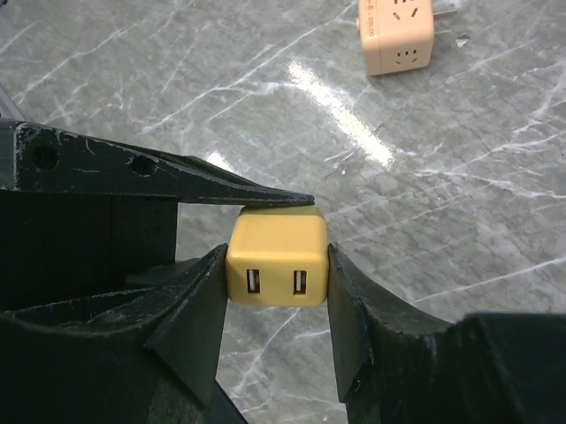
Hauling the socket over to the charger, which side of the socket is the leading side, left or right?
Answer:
Left.
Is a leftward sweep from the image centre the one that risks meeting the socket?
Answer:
No.
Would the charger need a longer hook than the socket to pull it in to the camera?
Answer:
No.
